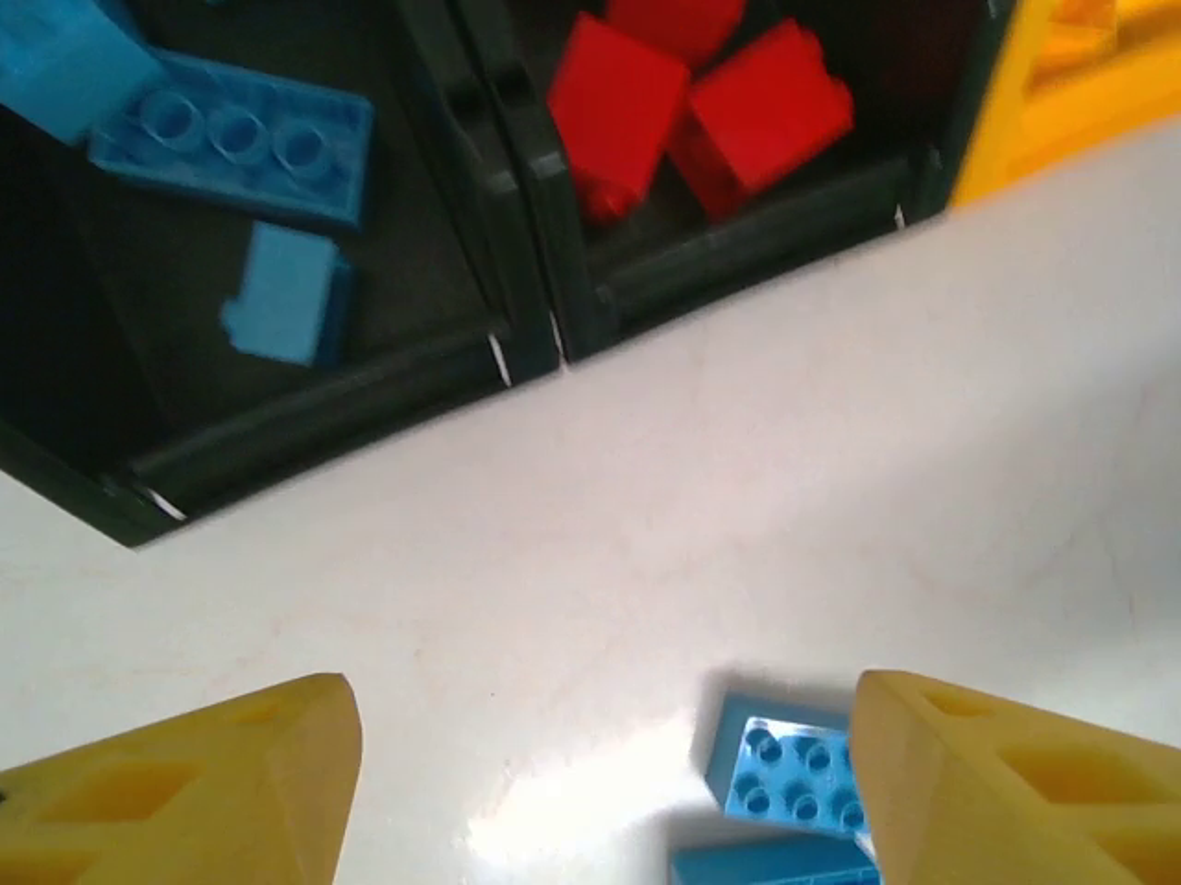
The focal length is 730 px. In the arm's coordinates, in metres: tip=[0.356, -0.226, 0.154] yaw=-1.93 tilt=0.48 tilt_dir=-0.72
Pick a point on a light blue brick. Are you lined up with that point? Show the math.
Light blue brick: pixel (798, 858)
Going straight down, the gripper lands at: (526, 552)
Offset right in the picture ≈ 0.084 m
Offset up in the picture ≈ -0.101 m
Picture right, in the arm's axes = (cos(yaw), sin(yaw)) = (cos(-1.93), sin(-1.93)) = (-0.352, -0.936)
Picture up, in the arm's axes = (-sin(yaw), cos(yaw)) = (0.936, -0.352)
Move = offset right × picture right + offset up × picture up = 0.084 × (-0.352, -0.936) + (-0.101) × (0.936, -0.352) = (-0.124, -0.043) m
Goal = tip + move = (0.356, -0.226) + (-0.124, -0.043) = (0.232, -0.269) m
Length of the move = √((-0.124)² + (-0.043)²) = 0.131 m
Lined up (within 0.02 m)? 0.131 ≥ 0.02, so no
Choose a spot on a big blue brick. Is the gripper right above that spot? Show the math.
Big blue brick: pixel (781, 769)
Going straight down, the gripper lands at: (526, 552)
Offset right in the picture ≈ 0.076 m
Offset up in the picture ≈ -0.069 m
Picture right, in the arm's axes = (cos(yaw), sin(yaw)) = (cos(-1.93), sin(-1.93)) = (-0.352, -0.936)
Picture up, in the arm's axes = (-sin(yaw), cos(yaw)) = (0.936, -0.352)
Move = offset right × picture right + offset up × picture up = 0.076 × (-0.352, -0.936) + (-0.069) × (0.936, -0.352) = (-0.091, -0.047) m
Goal = tip + move = (0.356, -0.226) + (-0.091, -0.047) = (0.265, -0.273) m
Length of the move = √((-0.091)² + (-0.047)²) = 0.102 m
Lined up (within 0.02 m)? 0.102 ≥ 0.02, so no
